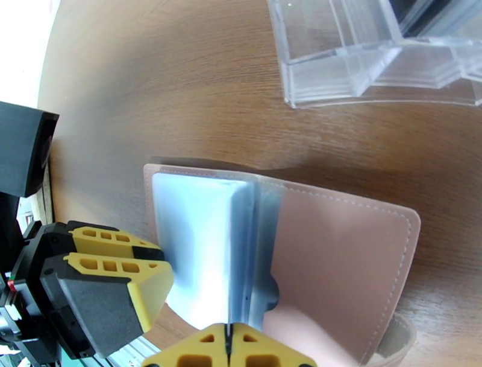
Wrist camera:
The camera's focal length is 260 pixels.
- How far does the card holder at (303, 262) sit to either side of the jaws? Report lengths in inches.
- 1in right.
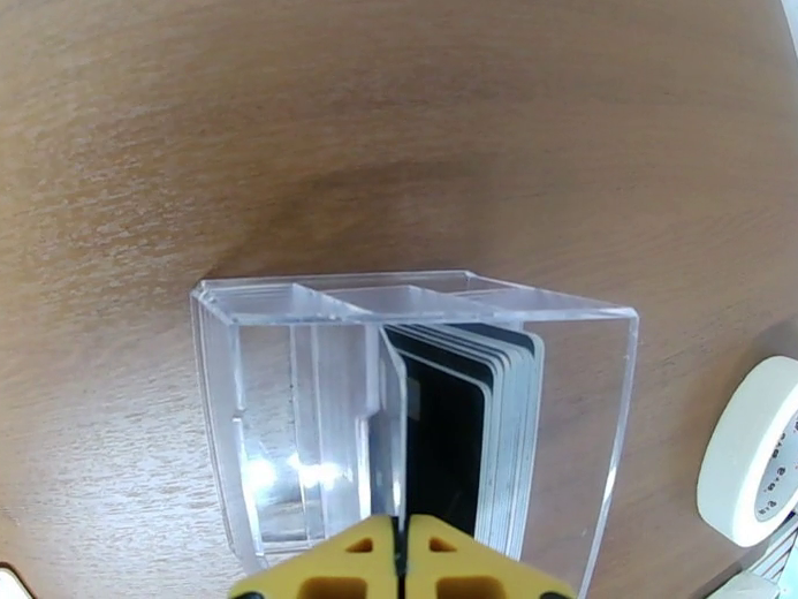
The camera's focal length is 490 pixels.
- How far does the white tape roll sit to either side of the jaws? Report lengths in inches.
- 7in right.
